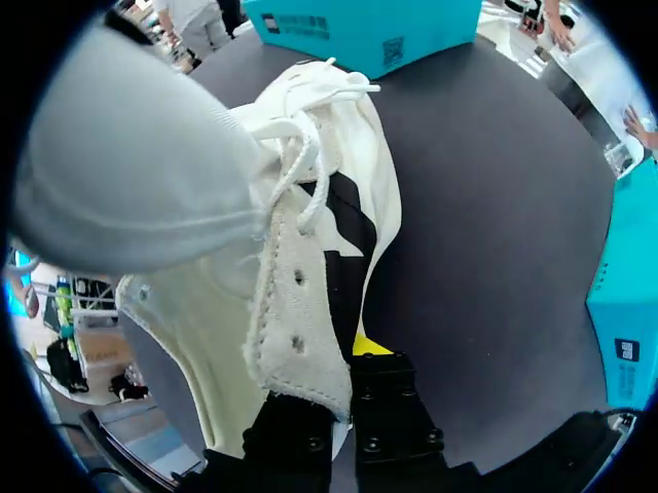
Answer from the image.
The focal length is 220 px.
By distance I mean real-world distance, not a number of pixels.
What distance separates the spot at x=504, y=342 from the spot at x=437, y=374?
Best guess: 7.6 cm.
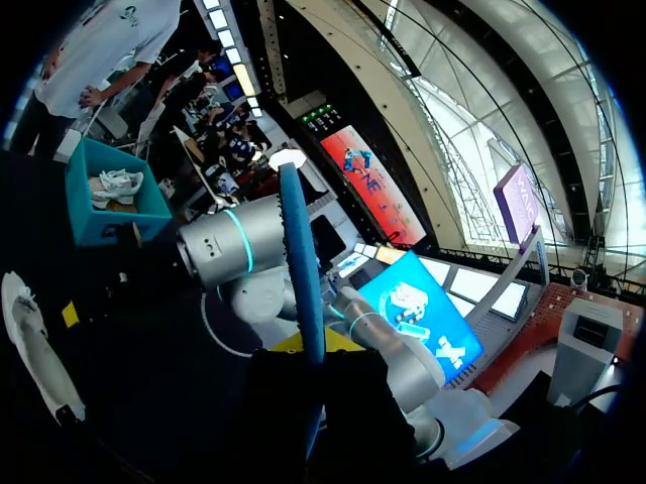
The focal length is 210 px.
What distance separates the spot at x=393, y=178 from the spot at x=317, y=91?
Best guess: 419.9 cm.
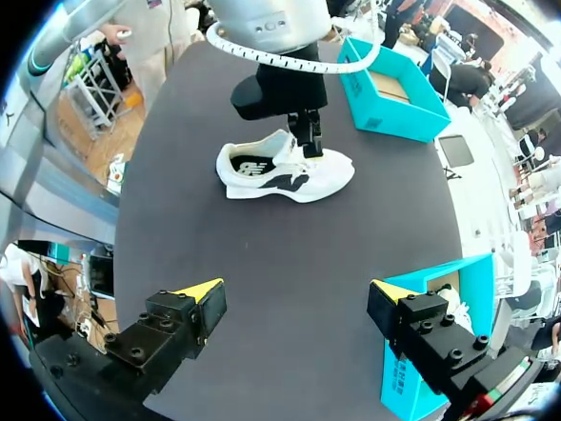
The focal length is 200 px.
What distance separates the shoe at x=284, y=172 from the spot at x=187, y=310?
Best guess: 31.0 cm.
